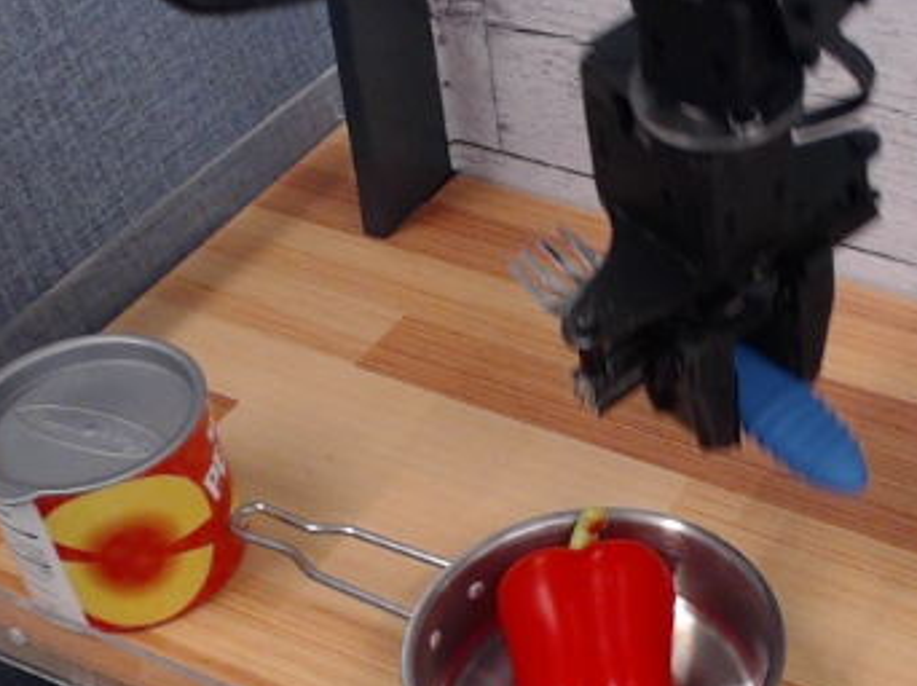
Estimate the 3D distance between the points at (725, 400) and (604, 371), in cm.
4.1
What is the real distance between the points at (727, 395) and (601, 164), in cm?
6.8
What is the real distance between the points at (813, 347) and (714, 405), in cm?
3.8
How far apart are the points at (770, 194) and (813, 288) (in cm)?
4.0
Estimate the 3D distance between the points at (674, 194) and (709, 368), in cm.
4.8
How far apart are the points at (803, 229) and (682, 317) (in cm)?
4.2
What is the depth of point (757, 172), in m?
0.384
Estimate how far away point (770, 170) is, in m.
0.387
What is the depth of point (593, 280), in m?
0.400
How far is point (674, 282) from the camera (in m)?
0.398
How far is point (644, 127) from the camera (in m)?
0.371
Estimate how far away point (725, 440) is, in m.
0.447
